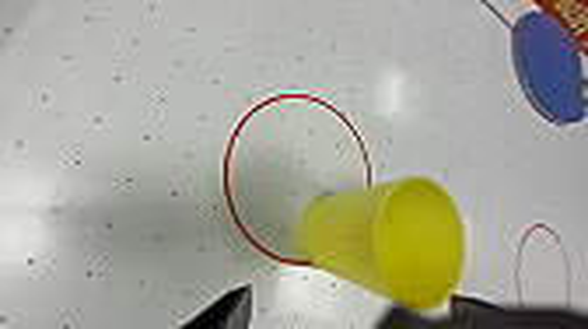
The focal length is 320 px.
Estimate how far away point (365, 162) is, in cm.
26.8
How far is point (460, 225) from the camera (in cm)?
18.7
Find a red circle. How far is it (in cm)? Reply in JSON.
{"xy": [281, 96], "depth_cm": 23.5}
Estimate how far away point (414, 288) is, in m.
0.19
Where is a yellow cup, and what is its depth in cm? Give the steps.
Location: (369, 239)
Edges: (383, 187), (383, 295)
Apparent span = 295 − 187 = 108 px
Actual span ≈ 5.4 cm
Distance from the camera = focal length × actual span / apparent span = 320 × 5.4 / 108 = 16.0 cm
